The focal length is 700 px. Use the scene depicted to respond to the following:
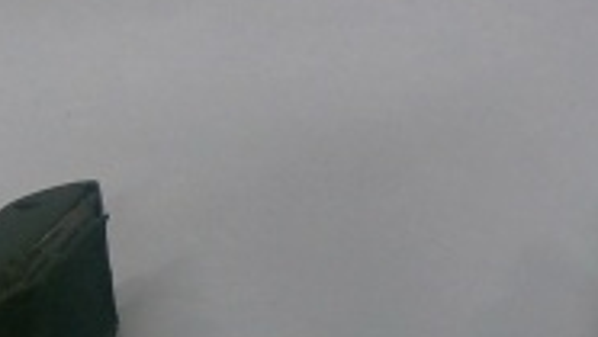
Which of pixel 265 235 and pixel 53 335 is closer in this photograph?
pixel 53 335

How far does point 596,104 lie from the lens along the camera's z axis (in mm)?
130

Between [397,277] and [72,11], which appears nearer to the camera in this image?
[397,277]

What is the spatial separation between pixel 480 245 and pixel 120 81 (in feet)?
0.24

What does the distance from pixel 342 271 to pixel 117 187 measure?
1.62 inches

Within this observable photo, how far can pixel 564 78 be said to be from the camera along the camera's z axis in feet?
0.44

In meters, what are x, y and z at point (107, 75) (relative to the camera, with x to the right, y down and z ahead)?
(-0.036, -0.017, 0.137)

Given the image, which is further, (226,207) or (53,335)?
(226,207)

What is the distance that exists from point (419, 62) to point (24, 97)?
7.5 centimetres

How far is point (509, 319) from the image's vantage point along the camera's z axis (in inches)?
4.01

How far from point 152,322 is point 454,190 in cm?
5.4

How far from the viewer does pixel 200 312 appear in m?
0.10

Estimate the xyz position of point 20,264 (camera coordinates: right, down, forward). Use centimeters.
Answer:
(-2.9, 1.0, 7.3)

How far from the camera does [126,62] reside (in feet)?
0.46

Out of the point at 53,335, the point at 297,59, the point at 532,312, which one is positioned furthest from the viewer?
the point at 297,59

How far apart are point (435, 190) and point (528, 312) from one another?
0.086 feet

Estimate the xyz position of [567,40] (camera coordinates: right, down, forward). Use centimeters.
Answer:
(5.5, -2.6, 14.2)

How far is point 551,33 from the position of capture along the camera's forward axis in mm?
143

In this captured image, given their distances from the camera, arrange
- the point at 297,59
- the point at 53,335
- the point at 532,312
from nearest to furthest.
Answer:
1. the point at 53,335
2. the point at 532,312
3. the point at 297,59

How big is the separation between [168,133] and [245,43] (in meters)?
0.03

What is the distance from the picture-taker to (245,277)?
0.11 meters

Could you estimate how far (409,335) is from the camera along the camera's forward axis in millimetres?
101

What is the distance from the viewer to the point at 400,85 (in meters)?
0.13
